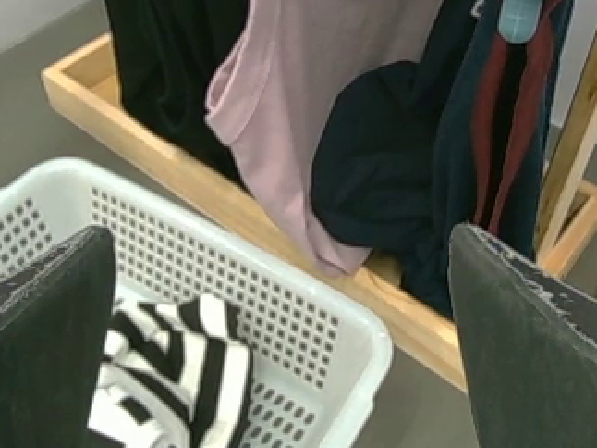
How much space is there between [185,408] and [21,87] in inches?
19.33

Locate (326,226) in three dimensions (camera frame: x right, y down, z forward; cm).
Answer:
(2.1, 0.1, 56.7)

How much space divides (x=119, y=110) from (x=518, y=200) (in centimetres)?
45.9

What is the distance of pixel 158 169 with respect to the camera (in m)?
0.74

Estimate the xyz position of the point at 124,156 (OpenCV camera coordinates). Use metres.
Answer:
(-0.186, -0.073, 0.774)

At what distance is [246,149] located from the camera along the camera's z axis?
0.48 metres

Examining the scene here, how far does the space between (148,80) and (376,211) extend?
213mm

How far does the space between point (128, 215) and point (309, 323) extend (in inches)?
7.16

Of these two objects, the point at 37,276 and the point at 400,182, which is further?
the point at 400,182

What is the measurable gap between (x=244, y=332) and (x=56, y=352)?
1.636ft

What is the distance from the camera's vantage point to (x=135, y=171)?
0.77 meters

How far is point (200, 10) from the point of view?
507 mm

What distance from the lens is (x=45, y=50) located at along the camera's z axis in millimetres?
906

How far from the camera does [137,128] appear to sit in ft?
2.41

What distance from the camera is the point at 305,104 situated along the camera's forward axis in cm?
49.8

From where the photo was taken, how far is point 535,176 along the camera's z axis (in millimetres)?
434

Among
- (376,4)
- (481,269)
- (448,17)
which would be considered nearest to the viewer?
(481,269)

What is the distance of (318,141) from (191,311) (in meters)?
0.17

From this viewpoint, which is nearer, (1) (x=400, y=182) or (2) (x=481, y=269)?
(2) (x=481, y=269)

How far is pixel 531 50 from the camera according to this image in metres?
0.34

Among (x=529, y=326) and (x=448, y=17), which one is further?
(x=448, y=17)

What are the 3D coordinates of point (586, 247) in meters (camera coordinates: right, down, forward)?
(0.280, 0.021, 0.708)

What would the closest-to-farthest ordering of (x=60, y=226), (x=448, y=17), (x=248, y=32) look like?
(x=248, y=32)
(x=448, y=17)
(x=60, y=226)
